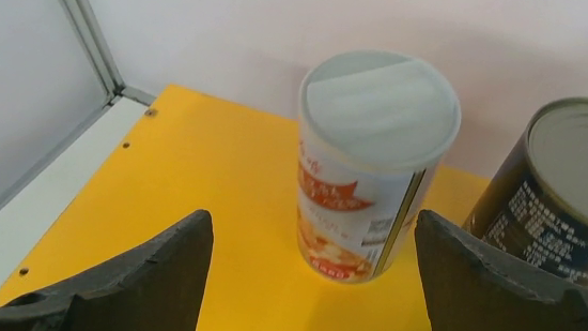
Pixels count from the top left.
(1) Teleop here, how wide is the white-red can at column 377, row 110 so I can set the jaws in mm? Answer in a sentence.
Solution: A grasp on the white-red can at column 377, row 110 requires a jaw opening of about 58 mm.
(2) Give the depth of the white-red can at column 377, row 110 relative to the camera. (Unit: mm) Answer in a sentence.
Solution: The camera is separated from the white-red can at column 377, row 110 by 166 mm.
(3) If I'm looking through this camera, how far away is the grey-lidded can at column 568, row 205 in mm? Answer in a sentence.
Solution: The z-distance from the camera to the grey-lidded can at column 568, row 205 is 164 mm.
